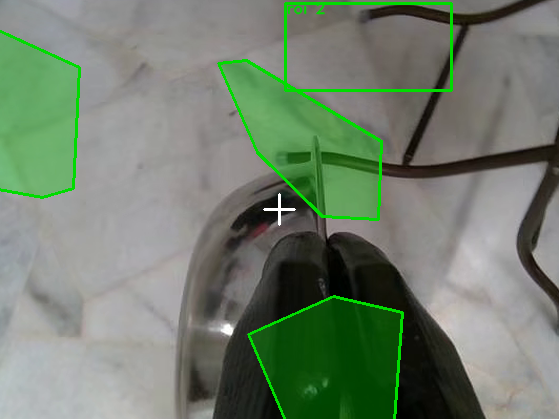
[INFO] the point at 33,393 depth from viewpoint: 24.9 inches
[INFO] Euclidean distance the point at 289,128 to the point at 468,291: 18.3 inches
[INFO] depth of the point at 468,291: 31.3 inches
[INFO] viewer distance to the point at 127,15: 34.8 inches
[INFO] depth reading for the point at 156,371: 26.3 inches
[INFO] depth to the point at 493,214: 33.8 inches
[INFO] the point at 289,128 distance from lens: 33.4 inches
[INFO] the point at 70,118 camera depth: 32.1 inches
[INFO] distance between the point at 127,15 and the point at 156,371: 27.4 inches
